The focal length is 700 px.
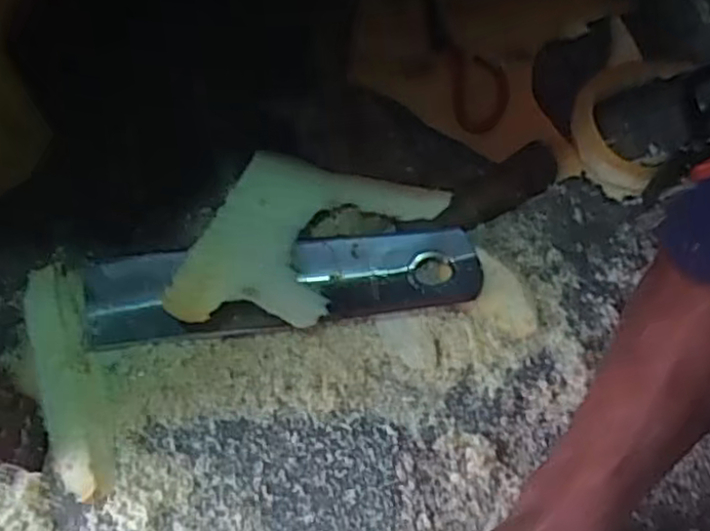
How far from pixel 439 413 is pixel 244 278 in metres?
0.176

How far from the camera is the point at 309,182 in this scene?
586 mm

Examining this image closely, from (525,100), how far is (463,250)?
14.9 centimetres

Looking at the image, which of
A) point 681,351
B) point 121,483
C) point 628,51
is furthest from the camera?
point 628,51

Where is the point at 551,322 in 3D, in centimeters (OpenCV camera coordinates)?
(15.2, 4.4, 54.2)

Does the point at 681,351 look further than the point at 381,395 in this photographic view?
No

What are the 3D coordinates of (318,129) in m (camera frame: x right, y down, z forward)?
(-0.033, -0.122, 0.628)

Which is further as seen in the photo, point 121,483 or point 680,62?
point 680,62

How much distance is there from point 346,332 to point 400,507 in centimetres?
13.4

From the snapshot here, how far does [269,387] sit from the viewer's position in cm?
52.6

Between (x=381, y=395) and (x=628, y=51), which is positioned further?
(x=628, y=51)

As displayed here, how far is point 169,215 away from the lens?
1.990ft

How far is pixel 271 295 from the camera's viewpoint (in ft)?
1.709

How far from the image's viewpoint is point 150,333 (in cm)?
53.8

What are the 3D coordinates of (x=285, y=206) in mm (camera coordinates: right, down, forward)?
(-56, -48, 568)

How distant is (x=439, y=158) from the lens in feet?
1.979

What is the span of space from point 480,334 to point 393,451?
109mm

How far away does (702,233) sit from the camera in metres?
0.332

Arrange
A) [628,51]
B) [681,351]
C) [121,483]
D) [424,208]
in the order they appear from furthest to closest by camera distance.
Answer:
[628,51] → [424,208] → [121,483] → [681,351]

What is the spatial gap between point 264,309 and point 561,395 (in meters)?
0.228

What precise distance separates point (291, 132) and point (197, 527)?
33.7cm

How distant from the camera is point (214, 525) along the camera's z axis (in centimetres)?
48.5

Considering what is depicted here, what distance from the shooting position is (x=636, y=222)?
22.87 inches
